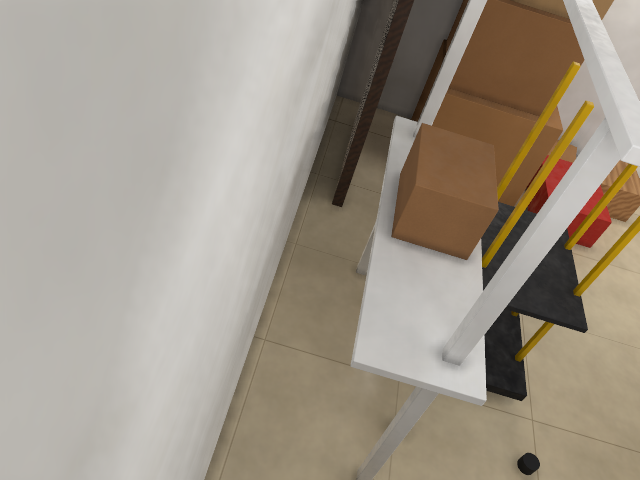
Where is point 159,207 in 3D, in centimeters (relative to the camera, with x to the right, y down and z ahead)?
(-10.4, -2.1, 35.5)

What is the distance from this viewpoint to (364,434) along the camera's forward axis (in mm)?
2133

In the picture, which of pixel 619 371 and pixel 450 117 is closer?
pixel 619 371

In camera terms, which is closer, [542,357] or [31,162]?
[31,162]

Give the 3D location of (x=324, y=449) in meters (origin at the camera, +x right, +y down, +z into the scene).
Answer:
(0.017, 0.786, 2.055)

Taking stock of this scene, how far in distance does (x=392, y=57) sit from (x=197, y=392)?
190.7 cm

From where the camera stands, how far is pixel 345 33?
227.3cm

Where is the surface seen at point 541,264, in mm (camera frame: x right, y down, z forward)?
(882, 98, 2181)

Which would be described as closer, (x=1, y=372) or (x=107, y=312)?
(x=1, y=372)

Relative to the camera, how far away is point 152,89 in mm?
279

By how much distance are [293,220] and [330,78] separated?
0.91 metres

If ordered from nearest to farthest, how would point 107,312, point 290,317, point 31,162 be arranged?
point 31,162, point 107,312, point 290,317

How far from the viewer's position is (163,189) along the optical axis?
0.35 meters

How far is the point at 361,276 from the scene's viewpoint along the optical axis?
8.880 feet

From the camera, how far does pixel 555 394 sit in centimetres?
247.7

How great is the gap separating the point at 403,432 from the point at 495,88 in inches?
78.71

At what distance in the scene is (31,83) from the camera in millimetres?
173

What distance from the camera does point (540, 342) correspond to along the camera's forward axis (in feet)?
8.78

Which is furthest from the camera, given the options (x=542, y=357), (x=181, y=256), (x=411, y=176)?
(x=542, y=357)

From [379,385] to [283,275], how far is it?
68.0 centimetres

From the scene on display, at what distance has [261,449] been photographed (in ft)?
6.56

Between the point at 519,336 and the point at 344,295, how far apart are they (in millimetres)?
830

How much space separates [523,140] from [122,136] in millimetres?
3082
